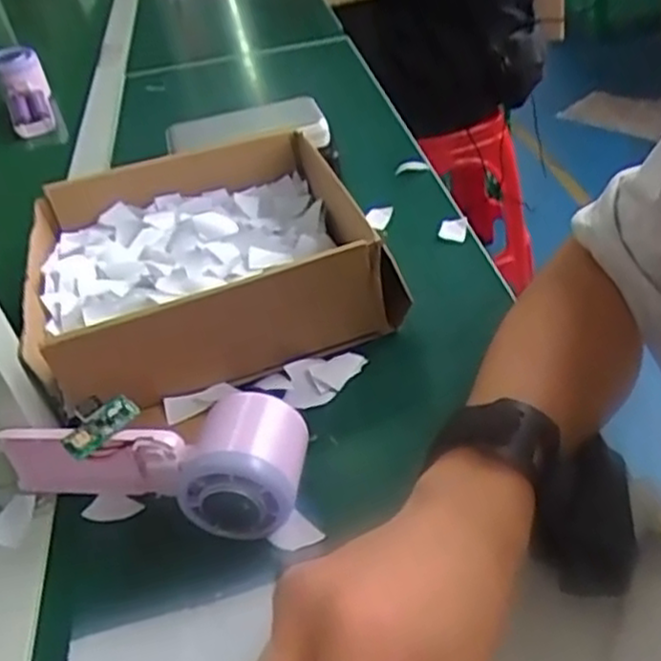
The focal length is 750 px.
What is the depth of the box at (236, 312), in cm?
53.6
